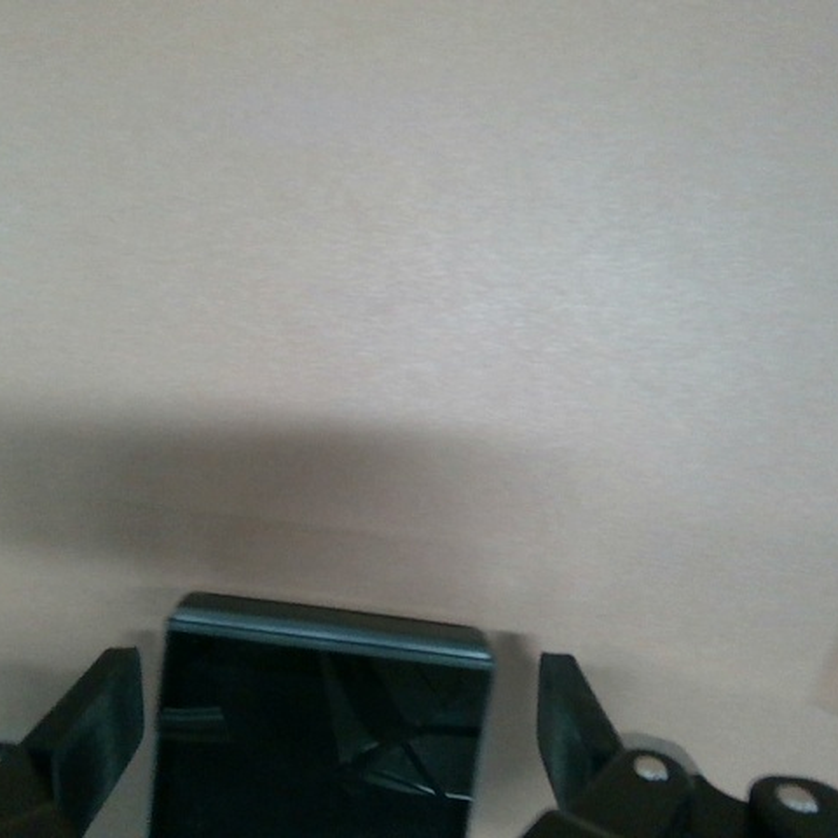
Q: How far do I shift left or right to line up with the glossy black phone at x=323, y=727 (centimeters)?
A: I'd say 0.4 cm left.
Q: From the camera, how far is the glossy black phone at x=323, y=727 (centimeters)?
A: The glossy black phone at x=323, y=727 sits about 14.9 cm away.
